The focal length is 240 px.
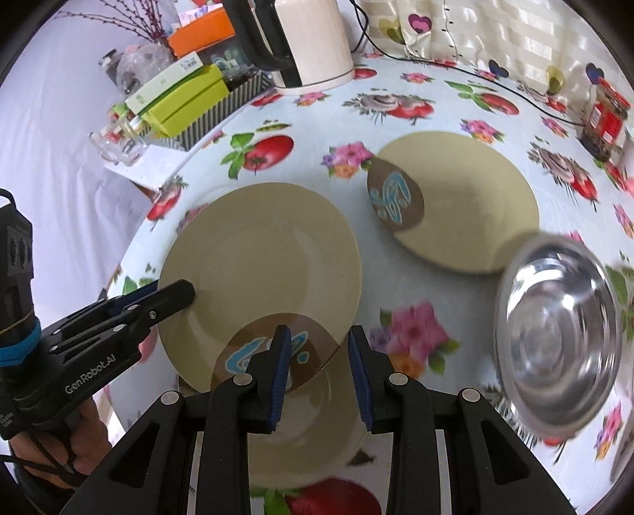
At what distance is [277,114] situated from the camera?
30.3 centimetres

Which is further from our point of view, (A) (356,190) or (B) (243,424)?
(A) (356,190)

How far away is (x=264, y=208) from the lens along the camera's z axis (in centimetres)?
16.8

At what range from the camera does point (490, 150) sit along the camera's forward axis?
166 mm

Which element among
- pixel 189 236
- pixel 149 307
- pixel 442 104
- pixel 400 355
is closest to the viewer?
pixel 149 307

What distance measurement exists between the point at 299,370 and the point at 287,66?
375mm

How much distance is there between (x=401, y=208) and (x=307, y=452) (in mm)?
181

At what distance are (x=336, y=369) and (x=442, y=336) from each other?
71mm

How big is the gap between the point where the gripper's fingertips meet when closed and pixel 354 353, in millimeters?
35

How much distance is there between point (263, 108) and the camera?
0.328m

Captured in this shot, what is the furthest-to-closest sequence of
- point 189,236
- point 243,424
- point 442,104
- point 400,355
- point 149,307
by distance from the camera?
point 442,104 → point 189,236 → point 400,355 → point 149,307 → point 243,424

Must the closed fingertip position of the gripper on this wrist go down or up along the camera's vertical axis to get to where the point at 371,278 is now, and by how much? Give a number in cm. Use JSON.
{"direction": "up", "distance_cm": 3.0}

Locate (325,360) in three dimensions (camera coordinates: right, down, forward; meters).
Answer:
(0.005, 0.047, 0.121)

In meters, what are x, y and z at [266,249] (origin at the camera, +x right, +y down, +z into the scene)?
(-0.034, -0.014, 0.161)

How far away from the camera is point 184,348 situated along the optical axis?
140mm

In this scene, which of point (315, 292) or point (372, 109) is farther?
point (372, 109)

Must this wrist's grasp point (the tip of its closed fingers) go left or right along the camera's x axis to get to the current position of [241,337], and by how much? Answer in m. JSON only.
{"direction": "left", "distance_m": 0.047}

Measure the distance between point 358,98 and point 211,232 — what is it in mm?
271

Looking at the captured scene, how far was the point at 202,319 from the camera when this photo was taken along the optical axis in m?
0.151

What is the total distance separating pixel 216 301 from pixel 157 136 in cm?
44.8

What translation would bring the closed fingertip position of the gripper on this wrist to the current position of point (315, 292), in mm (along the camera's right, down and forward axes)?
(-2, -23, 13)

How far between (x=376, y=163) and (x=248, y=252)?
0.127 m

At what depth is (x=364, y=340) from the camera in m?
0.103

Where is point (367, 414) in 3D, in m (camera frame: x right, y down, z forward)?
(0.017, 0.047, 0.068)

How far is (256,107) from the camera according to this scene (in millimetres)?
337

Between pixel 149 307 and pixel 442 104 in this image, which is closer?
pixel 149 307

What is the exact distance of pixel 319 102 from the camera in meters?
0.291
